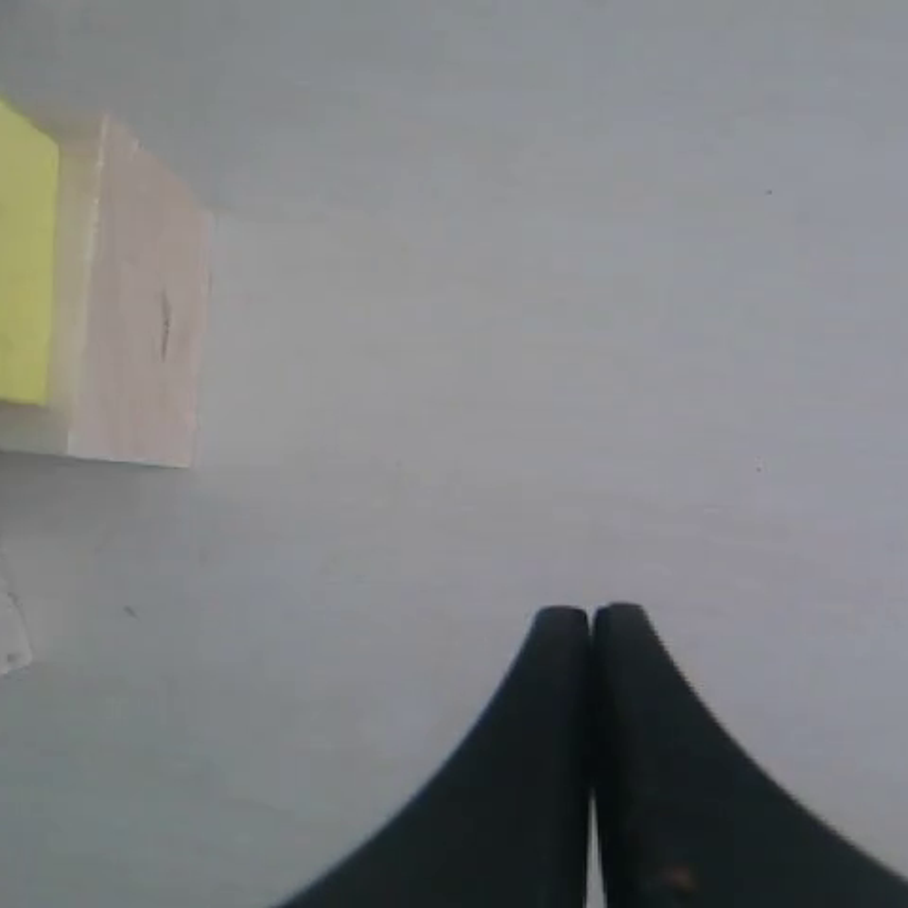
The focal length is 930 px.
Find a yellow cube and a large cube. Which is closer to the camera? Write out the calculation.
Yellow cube: at (12, 248), depth ≈ 18.9 cm
Large cube: at (139, 305), depth ≈ 23.7 cm
Depths: 18.9 < 23.7
Closer: yellow cube
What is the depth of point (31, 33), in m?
0.291
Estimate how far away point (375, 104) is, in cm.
29.8
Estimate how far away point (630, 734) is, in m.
0.085
